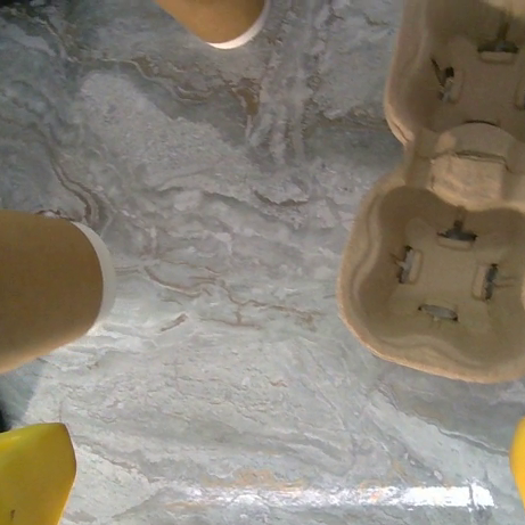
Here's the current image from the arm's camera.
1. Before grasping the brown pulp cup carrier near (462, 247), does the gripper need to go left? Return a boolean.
false
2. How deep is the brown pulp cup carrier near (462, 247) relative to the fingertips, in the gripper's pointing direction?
approx. 166 millimetres
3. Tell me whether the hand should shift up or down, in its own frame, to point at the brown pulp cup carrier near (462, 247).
down
